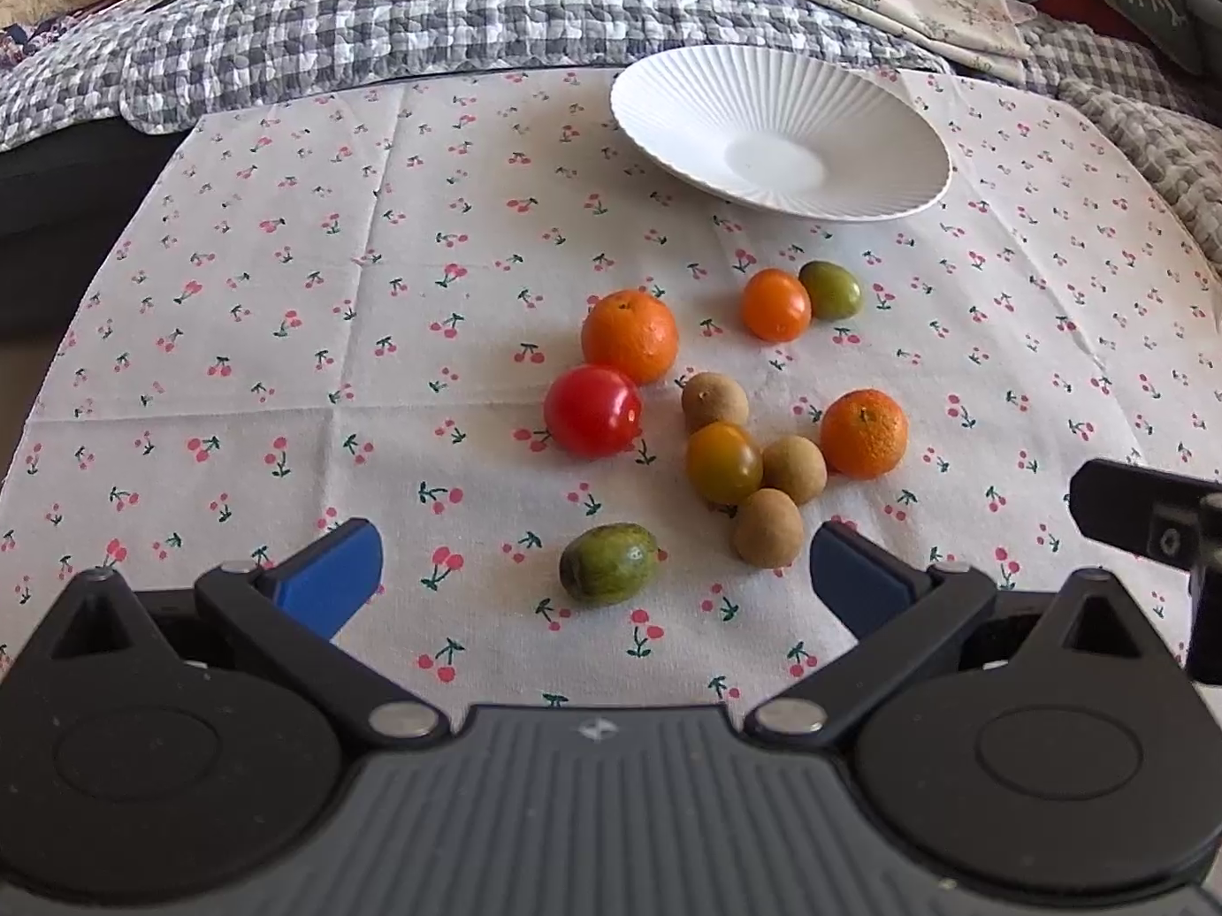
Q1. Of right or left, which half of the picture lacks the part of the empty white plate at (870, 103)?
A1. left

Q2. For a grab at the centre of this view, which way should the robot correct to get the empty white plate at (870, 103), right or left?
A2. right

